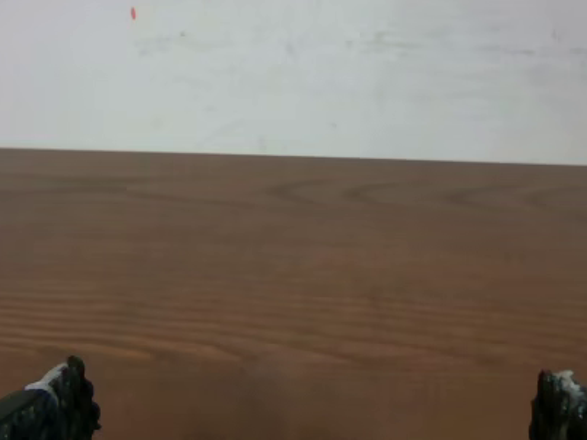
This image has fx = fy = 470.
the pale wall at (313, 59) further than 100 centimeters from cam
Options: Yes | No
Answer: No
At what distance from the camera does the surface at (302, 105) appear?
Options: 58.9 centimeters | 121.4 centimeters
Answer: 58.9 centimeters
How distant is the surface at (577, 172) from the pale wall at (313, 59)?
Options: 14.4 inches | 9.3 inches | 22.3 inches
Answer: 14.4 inches
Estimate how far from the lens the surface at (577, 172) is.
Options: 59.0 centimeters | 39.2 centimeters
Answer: 59.0 centimeters
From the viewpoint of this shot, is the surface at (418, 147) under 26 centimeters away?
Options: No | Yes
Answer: No
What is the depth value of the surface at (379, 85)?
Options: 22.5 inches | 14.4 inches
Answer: 22.5 inches
